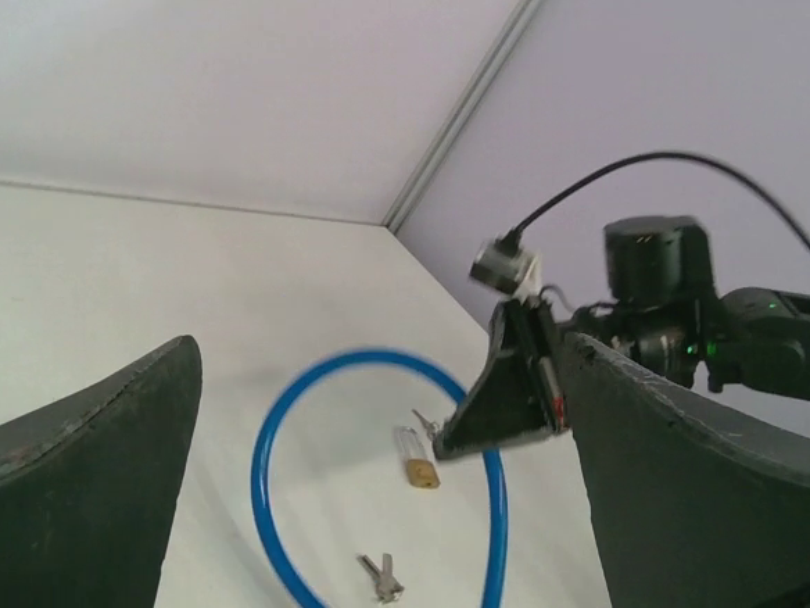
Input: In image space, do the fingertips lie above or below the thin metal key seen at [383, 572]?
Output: above
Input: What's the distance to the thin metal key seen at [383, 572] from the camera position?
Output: 48.0 centimetres
